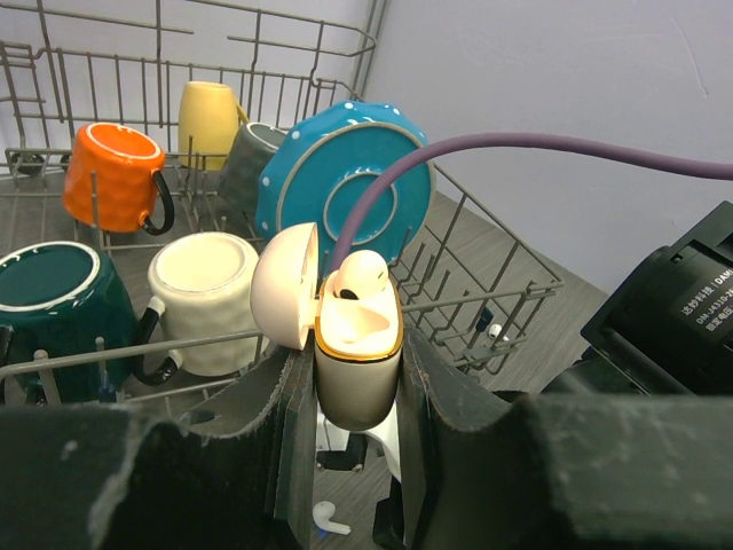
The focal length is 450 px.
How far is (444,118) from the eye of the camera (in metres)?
0.876

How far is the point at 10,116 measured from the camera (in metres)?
0.535

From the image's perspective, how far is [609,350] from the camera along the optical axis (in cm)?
20.2

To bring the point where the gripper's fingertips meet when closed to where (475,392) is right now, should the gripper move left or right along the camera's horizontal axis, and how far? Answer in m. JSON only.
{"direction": "right", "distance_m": 0.025}

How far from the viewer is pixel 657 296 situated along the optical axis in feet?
0.608

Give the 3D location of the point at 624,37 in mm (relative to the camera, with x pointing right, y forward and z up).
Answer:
(379, 656, 354)

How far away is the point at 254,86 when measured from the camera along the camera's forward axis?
2.537 feet

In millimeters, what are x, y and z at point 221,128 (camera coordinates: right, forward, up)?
(-188, 576, 191)

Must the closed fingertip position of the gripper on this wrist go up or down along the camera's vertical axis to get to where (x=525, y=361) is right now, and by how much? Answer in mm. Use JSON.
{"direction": "down", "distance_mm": 83}

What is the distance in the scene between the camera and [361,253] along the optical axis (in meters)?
0.136

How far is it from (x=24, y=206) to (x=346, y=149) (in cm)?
40.1

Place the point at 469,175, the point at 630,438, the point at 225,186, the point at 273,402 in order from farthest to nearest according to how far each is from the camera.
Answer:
the point at 469,175 > the point at 225,186 > the point at 273,402 > the point at 630,438

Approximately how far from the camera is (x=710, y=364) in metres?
0.171

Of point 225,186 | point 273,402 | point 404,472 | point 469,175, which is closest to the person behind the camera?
point 273,402

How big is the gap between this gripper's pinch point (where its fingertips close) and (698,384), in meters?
0.139

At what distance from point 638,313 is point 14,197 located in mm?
640

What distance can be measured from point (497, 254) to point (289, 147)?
45.4 centimetres

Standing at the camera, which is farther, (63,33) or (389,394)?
(63,33)

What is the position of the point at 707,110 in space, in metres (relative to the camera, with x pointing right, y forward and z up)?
(0.475, 0.621, 0.233)

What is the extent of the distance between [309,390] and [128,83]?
2.153 ft

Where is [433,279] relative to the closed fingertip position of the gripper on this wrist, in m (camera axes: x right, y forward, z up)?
(0.095, 0.480, 0.016)

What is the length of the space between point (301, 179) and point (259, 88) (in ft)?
1.558

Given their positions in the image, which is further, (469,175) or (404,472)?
(469,175)

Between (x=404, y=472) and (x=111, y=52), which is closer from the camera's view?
(x=404, y=472)

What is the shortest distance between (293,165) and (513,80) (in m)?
0.559

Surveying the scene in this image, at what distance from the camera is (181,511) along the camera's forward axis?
0.043 meters

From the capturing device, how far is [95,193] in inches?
16.54
